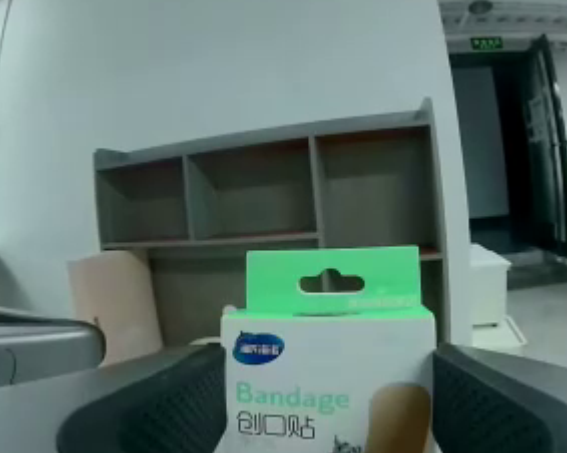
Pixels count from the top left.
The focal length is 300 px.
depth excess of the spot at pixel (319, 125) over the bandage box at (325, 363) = 0.614 m.
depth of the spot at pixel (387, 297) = 0.097 m.
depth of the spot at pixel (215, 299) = 0.872 m.
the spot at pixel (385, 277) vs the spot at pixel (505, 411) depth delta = 0.050 m.
